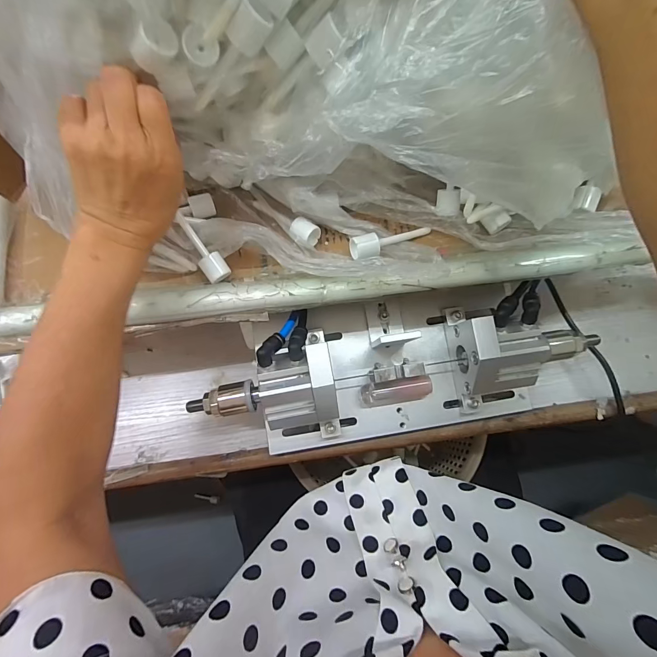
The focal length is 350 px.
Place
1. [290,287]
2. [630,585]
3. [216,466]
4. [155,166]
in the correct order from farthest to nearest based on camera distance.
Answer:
[216,466] > [290,287] > [155,166] > [630,585]

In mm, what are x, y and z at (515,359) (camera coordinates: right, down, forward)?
(170, 28, 316)

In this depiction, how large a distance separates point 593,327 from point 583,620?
33.8 centimetres

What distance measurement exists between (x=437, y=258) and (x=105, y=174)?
0.24 metres

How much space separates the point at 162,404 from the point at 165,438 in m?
0.04

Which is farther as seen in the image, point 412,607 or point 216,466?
point 216,466

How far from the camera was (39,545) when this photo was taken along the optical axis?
0.640 feet

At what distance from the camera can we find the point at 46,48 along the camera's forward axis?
195 mm

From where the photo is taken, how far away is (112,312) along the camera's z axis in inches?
9.45

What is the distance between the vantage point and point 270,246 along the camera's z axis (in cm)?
28.8

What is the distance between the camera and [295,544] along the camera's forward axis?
23.6cm

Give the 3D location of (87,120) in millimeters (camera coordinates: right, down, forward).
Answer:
(-143, -124, 207)

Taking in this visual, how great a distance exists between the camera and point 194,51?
0.677 ft

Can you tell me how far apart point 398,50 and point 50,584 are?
0.34 meters

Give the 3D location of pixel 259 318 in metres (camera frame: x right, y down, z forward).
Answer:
(-0.060, -0.009, 0.305)

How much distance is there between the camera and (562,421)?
0.36 meters

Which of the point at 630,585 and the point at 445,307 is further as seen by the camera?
the point at 445,307

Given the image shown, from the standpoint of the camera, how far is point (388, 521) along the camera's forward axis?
0.26 m

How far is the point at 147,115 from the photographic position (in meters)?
0.21

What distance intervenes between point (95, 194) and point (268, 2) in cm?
15.4

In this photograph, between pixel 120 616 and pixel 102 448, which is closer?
pixel 120 616

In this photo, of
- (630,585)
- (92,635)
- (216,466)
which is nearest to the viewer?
(630,585)

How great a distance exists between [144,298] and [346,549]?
25.9 cm
